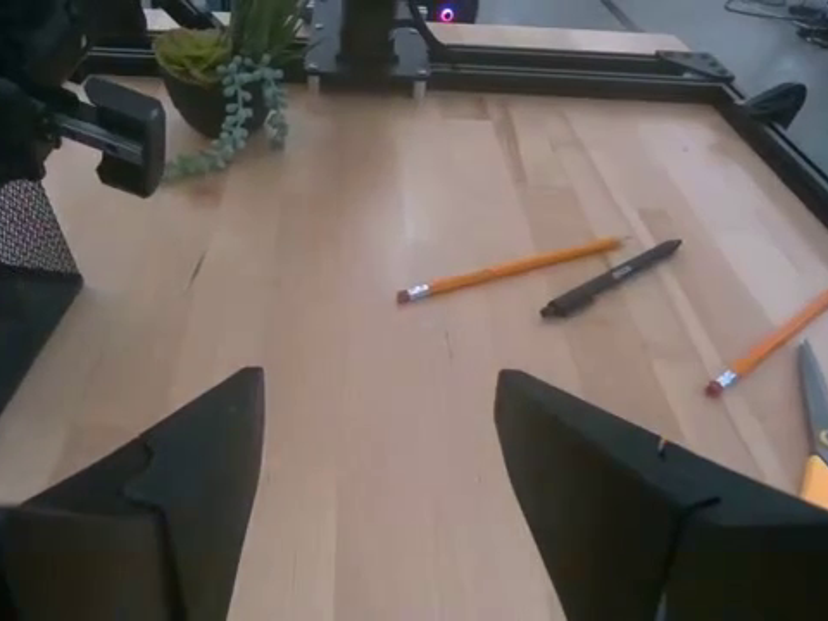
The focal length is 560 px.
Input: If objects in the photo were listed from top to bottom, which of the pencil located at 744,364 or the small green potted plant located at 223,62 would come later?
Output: the pencil
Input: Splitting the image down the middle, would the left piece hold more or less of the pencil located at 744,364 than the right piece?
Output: less
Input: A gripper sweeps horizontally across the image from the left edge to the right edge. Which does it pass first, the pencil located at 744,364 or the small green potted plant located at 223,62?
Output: the small green potted plant
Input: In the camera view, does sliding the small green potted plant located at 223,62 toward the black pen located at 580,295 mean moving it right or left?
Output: right
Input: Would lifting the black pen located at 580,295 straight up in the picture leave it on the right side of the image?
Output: yes
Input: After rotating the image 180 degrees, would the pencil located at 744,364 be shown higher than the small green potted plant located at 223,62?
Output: yes
